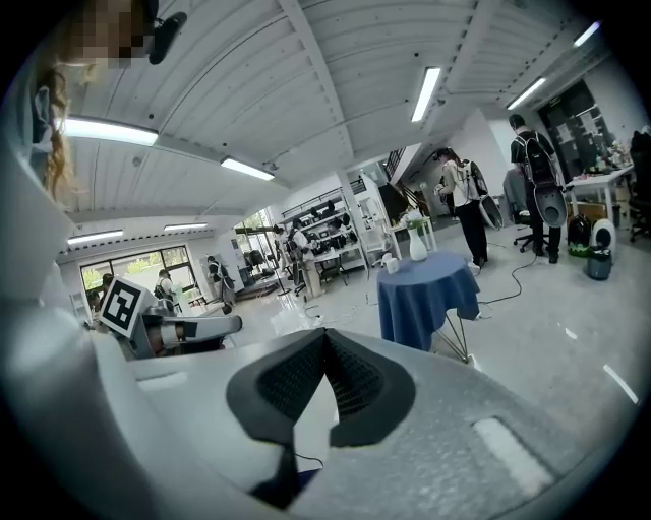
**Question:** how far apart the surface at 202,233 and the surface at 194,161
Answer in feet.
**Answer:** around 11.4 ft

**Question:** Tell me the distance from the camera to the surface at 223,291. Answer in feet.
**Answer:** around 13.5 ft

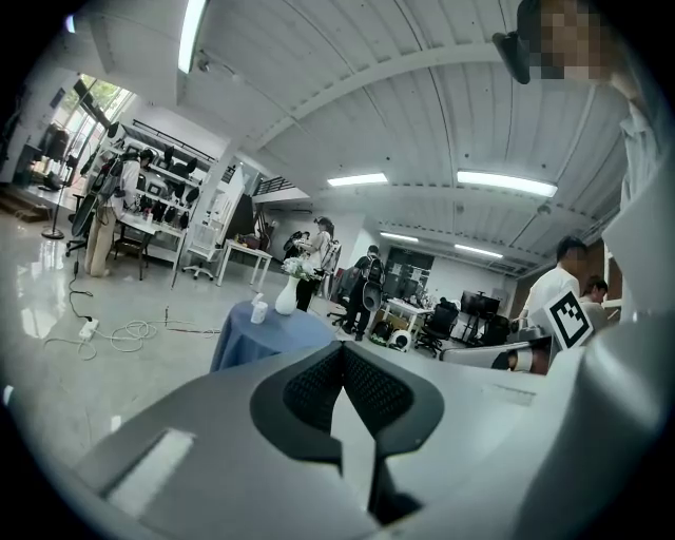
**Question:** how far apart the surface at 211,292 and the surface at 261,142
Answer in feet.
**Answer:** around 9.1 ft

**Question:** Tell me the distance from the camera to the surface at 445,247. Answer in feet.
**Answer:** around 13.6 ft

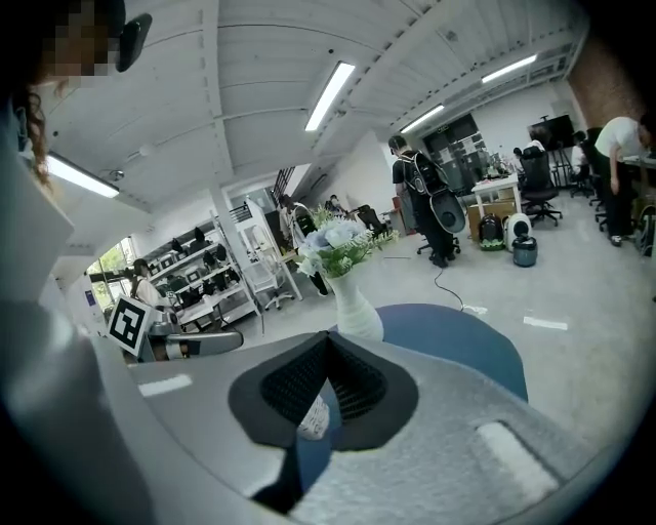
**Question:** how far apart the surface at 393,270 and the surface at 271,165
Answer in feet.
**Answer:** around 10.3 ft

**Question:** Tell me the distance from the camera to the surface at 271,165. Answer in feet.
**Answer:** around 9.6 ft

